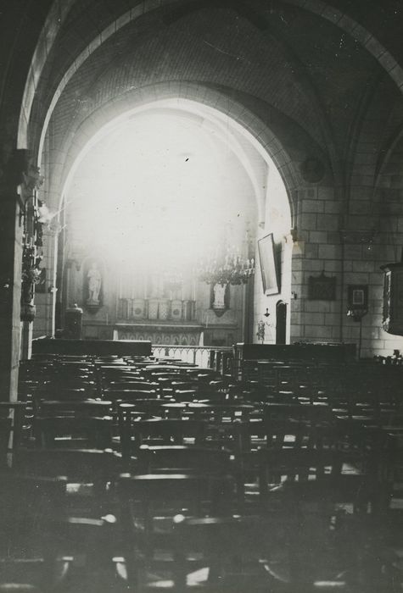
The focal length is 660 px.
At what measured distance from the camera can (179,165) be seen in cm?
2734

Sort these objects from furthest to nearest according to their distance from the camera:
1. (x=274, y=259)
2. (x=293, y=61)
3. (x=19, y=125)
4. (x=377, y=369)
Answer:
(x=274, y=259) > (x=293, y=61) > (x=377, y=369) > (x=19, y=125)

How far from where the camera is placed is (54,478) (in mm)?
3424

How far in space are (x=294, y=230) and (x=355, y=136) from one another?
3252mm

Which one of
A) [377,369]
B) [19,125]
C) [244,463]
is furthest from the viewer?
[377,369]

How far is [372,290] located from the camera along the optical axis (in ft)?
65.8

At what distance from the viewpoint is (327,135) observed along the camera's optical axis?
19562 mm

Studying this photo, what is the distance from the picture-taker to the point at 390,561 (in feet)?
10.6

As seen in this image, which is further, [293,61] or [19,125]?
[293,61]

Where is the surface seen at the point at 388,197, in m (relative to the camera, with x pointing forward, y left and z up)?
(20.19, -5.69, 3.01)

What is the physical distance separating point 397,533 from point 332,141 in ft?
57.2

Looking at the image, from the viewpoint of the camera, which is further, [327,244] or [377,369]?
[327,244]

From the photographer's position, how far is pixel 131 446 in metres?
3.88

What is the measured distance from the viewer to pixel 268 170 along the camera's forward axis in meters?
24.1

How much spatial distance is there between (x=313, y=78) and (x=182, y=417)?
14.9 m

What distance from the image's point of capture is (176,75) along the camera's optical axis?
1930 centimetres

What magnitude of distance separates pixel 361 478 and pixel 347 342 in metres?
16.5

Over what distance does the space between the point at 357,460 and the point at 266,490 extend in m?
0.60

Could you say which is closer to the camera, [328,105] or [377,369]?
[377,369]

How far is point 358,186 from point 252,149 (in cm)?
568

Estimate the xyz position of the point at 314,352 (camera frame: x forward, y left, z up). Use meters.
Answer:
(15.70, -2.68, -1.34)

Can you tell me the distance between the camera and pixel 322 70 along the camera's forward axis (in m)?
18.0

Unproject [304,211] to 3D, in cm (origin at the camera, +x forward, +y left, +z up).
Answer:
(2022, -314, 260)
